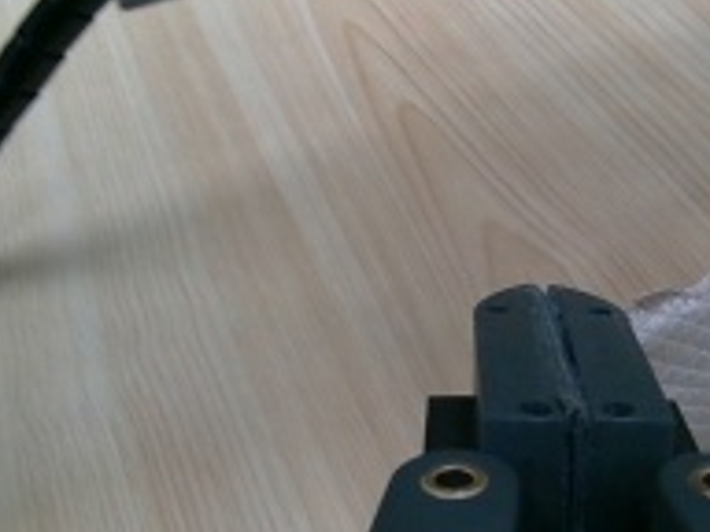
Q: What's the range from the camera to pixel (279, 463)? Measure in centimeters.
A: Around 17.9cm
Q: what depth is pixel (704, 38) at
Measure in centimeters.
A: Around 26.0cm
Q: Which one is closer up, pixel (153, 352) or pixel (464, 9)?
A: Pixel (153, 352)
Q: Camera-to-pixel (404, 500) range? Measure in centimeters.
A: Around 6.8cm
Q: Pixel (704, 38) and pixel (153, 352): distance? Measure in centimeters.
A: Around 19.9cm
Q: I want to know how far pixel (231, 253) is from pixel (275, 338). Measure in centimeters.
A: Around 3.3cm
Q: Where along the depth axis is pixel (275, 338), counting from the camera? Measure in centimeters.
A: Around 20.3cm
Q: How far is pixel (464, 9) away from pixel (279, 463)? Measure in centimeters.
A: Around 18.0cm
